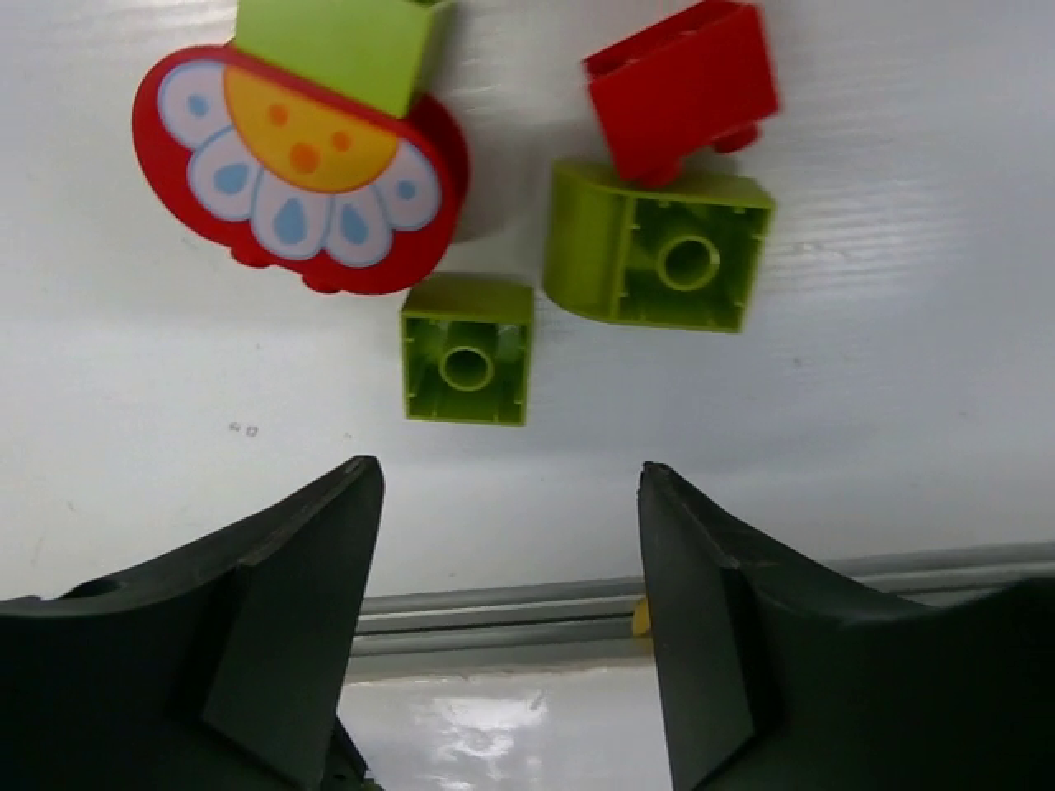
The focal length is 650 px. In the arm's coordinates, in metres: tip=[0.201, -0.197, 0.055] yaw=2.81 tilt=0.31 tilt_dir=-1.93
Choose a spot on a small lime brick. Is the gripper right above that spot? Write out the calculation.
Small lime brick: at (465, 346)
Where the gripper would land: (504, 415)
Gap right in the image ≈ -0.009 m
Gap up in the image ≈ 0.019 m
Image right, in the arm's axes = (cos(yaw), sin(yaw)) = (cos(2.81), sin(2.81)) = (-0.946, 0.326)
Image up, in the arm's axes = (-sin(yaw), cos(yaw)) = (-0.326, -0.946)
Move = gap right × image right + gap up × image up = -0.009 × (-0.946, 0.326) + 0.019 × (-0.326, -0.946) = (0.002, -0.021) m
New position = tip + move = (0.201, -0.197) + (0.002, -0.021) = (0.203, -0.218) m
Distance to move = √(0.002² + (-0.021)²) = 0.021 m
Lined up (within 0.02 m)? 0.021 ≥ 0.02, so no
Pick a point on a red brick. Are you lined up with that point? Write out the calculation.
Red brick: at (684, 74)
Where the gripper would land: (504, 415)
Gap right in the image ≈ 0.034 m
Gap up in the image ≈ 0.082 m
Image right, in the arm's axes = (cos(yaw), sin(yaw)) = (cos(2.81), sin(2.81)) = (-0.946, 0.326)
Image up, in the arm's axes = (-sin(yaw), cos(yaw)) = (-0.326, -0.946)
Move = gap right × image right + gap up × image up = 0.034 × (-0.946, 0.326) + 0.082 × (-0.326, -0.946) = (-0.059, -0.066) m
New position = tip + move = (0.201, -0.197) + (-0.059, -0.066) = (0.142, -0.263) m
Distance to move = √((-0.059)² + (-0.066)²) = 0.089 m
Lined up (within 0.02 m)? 0.089 ≥ 0.02, so no
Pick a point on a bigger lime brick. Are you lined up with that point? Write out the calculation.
Bigger lime brick: at (660, 248)
Where the gripper would land: (504, 415)
Gap right in the image ≈ 0.036 m
Gap up in the image ≈ 0.046 m
Image right, in the arm's axes = (cos(yaw), sin(yaw)) = (cos(2.81), sin(2.81)) = (-0.946, 0.326)
Image up, in the arm's axes = (-sin(yaw), cos(yaw)) = (-0.326, -0.946)
Move = gap right × image right + gap up × image up = 0.036 × (-0.946, 0.326) + 0.046 × (-0.326, -0.946) = (-0.049, -0.032) m
New position = tip + move = (0.201, -0.197) + (-0.049, -0.032) = (0.152, -0.229) m
Distance to move = √((-0.049)² + (-0.032)²) = 0.059 m
Lined up (within 0.02 m)? 0.059 ≥ 0.02, so no
